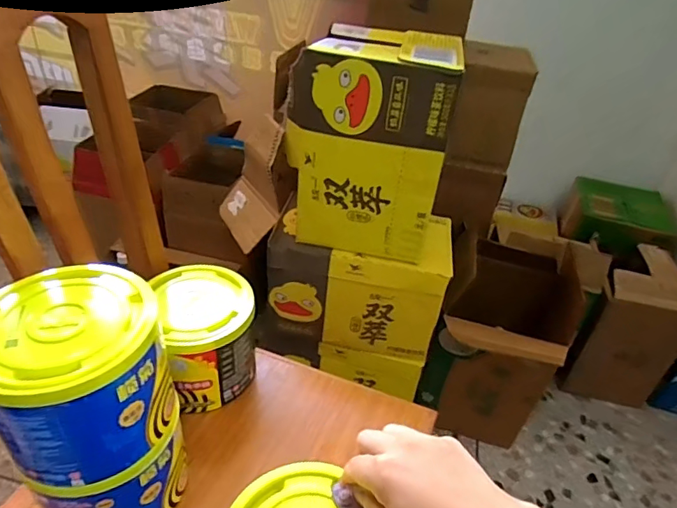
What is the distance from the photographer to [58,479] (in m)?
0.370

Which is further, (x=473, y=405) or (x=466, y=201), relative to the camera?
(x=466, y=201)

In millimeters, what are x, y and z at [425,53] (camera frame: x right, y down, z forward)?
(120, -275, 663)

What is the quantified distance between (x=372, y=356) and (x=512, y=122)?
580 mm

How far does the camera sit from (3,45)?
14.77 inches

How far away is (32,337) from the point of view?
1.150 ft

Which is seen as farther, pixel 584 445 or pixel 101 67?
pixel 584 445

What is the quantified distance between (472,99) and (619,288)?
1.682ft

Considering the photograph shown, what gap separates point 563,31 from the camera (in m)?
1.501

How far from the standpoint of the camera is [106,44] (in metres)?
0.459

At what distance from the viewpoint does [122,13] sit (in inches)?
52.22

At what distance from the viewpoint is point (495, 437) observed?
1032 millimetres

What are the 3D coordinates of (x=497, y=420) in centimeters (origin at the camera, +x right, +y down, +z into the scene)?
(33.3, 34.8, 100.9)

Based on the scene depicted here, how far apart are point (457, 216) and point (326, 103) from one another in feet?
2.124

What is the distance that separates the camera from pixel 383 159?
70.8 cm

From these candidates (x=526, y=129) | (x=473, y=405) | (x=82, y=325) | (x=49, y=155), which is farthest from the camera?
(x=526, y=129)

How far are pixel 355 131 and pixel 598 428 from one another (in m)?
0.918

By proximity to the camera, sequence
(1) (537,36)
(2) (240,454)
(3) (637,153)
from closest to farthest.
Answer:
(2) (240,454) < (3) (637,153) < (1) (537,36)

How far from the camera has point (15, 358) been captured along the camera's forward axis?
33.3 cm

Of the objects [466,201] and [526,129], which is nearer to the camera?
[466,201]

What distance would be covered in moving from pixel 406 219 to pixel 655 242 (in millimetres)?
783

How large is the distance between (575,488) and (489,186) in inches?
26.40

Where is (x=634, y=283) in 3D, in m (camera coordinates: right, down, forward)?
(0.617, 0.062, 1.005)
